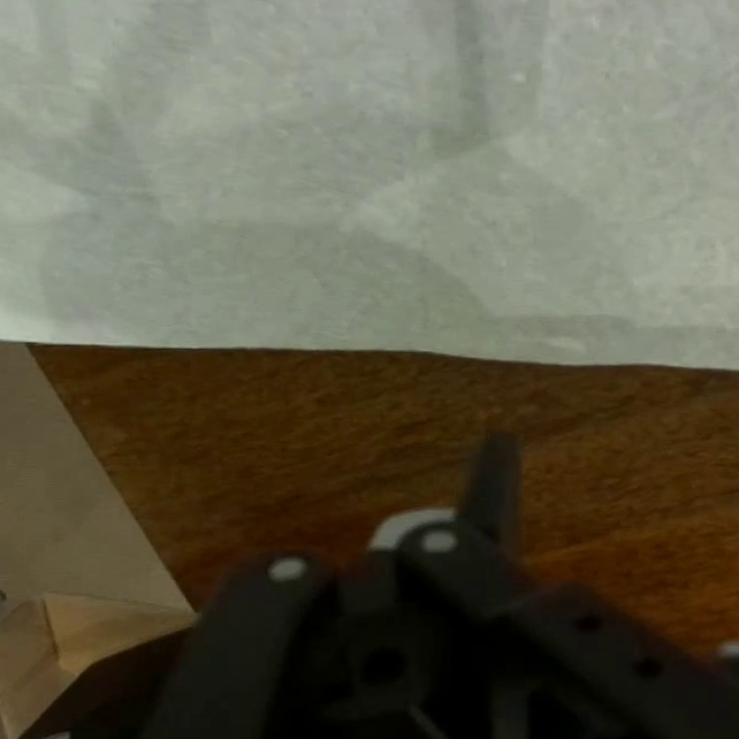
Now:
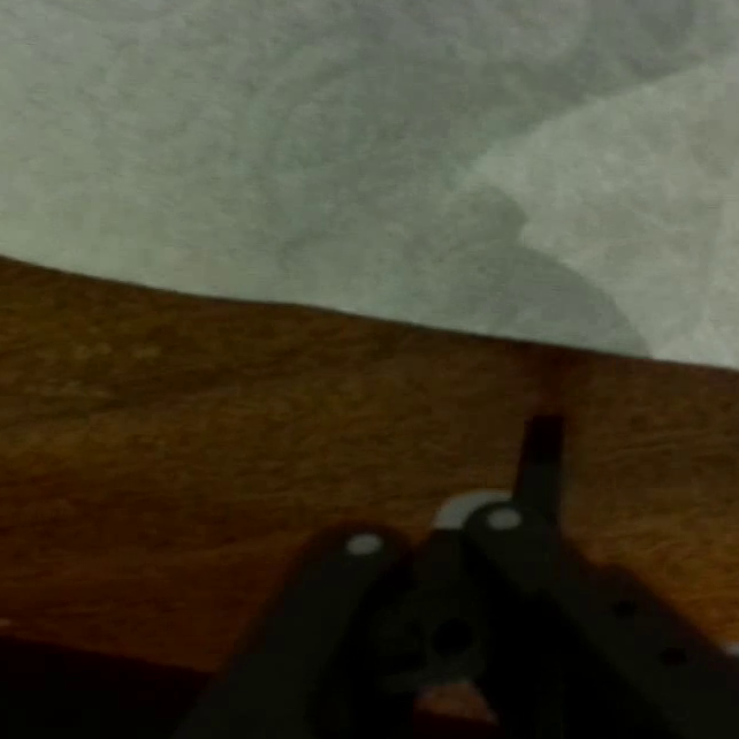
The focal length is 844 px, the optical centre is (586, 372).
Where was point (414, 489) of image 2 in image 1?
[715, 489]
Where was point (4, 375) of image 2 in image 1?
[425, 436]
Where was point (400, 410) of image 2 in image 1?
[705, 432]
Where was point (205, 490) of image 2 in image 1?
[561, 505]
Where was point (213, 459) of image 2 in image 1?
[568, 482]
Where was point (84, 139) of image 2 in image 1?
[500, 271]
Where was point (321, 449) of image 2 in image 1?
[647, 466]
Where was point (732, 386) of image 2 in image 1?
out of view
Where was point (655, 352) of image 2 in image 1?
out of view
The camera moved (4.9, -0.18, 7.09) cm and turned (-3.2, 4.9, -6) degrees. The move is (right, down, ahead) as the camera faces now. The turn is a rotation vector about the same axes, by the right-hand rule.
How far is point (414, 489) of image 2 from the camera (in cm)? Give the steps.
Match in image 1: (715, 489)
Lens distortion: small
Without the rotation = (715, 489) rotated by (3.2, -4.9, 6) degrees = (631, 449)
Disparity in x = 631 - 414 = 217 px
Pixels from centre = 631 - 586 = 45 px
Depth = (focal length · move right - pixels from centre · move ahead) / disparity = (844 · 4.9 - 45 · 7.09) / 217 = (4135.6 - 319.05) / 217 = 3816.55 / 217 = 17.6 cm
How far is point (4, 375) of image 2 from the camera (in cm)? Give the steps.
Match in image 1: (425, 436)
Lens distortion: small
Without the rotation = (425, 436) rotated by (3.2, -4.9, 6) degrees = (346, 368)
Disparity in x = 346 - 4 = 342 px
Pixels from centre = 346 - 586 = -240 px
Depth = (focal length · move right - pixels from centre · move ahead) / disparity = (844 · 4.9 - (-240) · 7.09) / 342 = (4135.6 - (-1701.6)) / 342 = 5837.2 / 342 = 17.1 cm
